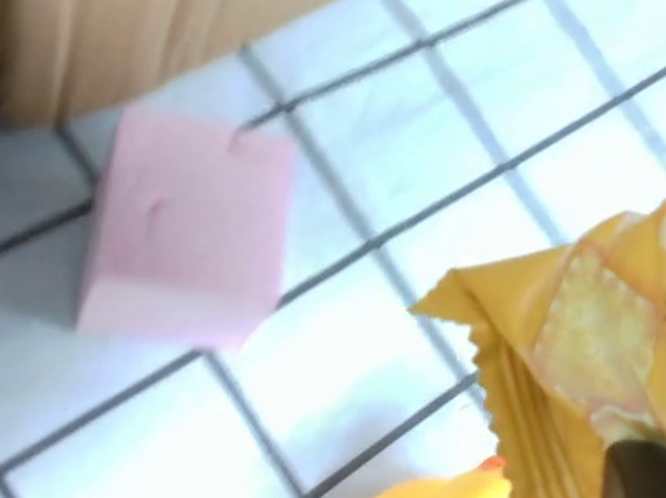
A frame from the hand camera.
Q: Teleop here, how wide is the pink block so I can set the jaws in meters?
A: 0.037 metres
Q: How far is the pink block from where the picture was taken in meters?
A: 0.195 metres
